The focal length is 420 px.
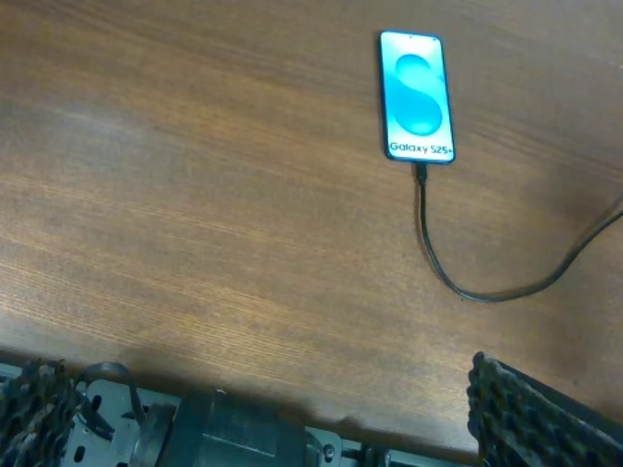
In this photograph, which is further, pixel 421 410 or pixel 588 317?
pixel 588 317

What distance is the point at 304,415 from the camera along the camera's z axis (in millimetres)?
358

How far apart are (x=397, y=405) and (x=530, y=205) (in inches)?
10.19

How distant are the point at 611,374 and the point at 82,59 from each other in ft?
2.005

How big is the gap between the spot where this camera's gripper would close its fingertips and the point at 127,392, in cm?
25.7

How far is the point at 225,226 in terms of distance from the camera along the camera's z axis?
386mm

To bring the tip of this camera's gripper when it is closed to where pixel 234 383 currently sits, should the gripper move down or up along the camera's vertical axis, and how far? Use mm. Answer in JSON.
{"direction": "down", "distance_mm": 93}

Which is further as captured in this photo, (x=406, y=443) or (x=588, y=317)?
(x=588, y=317)

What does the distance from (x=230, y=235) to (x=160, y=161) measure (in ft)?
0.320

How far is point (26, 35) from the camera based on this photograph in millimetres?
390

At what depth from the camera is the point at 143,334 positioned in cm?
34.4

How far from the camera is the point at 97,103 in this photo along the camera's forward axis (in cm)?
38.9

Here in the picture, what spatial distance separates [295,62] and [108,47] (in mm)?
192

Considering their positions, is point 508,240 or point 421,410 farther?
point 508,240

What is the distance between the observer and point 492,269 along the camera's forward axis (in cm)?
44.0

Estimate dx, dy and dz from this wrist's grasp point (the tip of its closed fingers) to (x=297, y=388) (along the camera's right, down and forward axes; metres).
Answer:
(-0.003, 0.100, 0.268)

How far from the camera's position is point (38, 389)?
7.7 centimetres

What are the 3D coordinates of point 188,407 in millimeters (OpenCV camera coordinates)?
(-60, 84, 199)

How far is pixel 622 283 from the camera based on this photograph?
0.473 metres

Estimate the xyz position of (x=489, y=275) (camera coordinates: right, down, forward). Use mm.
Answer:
(177, 42, 437)

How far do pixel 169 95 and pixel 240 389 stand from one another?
28.8 cm

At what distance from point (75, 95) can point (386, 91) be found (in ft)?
1.035

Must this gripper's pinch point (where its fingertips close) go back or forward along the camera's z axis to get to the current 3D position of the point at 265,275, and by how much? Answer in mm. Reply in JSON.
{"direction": "forward", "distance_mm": 288}

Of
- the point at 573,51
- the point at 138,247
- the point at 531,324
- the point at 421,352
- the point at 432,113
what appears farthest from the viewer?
the point at 573,51

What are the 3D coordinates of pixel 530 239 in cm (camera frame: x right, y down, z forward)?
(22.8, 0.6, 46.1)

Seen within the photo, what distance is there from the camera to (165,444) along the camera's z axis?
0.186m

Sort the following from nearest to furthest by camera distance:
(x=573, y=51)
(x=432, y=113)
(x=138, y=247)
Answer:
(x=138, y=247)
(x=432, y=113)
(x=573, y=51)
